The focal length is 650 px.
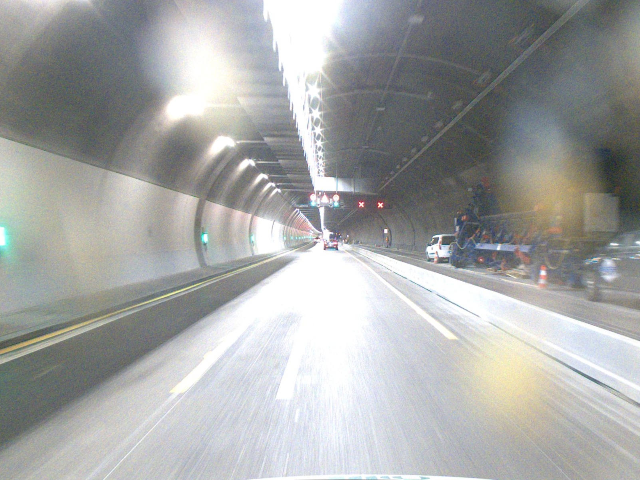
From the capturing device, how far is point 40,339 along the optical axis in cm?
975

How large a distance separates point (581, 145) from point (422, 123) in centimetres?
1358

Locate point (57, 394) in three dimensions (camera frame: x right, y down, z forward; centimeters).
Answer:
(-255, 143, 639)

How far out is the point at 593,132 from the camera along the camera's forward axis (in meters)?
22.2

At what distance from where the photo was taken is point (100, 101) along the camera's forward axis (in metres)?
14.6

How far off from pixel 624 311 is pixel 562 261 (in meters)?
7.36

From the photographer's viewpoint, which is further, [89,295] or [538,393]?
[89,295]

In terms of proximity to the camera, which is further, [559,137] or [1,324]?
[559,137]

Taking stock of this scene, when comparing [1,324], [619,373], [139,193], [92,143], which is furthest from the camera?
[139,193]

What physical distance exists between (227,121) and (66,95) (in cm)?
1190

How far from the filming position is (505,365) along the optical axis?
7849 mm

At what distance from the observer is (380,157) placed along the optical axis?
5333cm

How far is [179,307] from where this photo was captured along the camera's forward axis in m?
14.2

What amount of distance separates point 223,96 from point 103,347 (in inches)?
550

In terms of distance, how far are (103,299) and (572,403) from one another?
37.3 ft

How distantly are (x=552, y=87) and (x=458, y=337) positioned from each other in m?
14.4

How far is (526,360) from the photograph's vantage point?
822 cm

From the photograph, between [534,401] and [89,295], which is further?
[89,295]

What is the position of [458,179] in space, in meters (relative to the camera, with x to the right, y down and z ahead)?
(9.54, -3.95, 44.03)

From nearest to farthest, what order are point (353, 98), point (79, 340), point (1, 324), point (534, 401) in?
point (534, 401)
point (79, 340)
point (1, 324)
point (353, 98)

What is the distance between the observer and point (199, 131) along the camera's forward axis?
22760mm

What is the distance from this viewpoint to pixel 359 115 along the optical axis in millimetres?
36384

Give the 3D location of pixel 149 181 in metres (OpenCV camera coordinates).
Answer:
(-5.45, -1.78, 20.84)
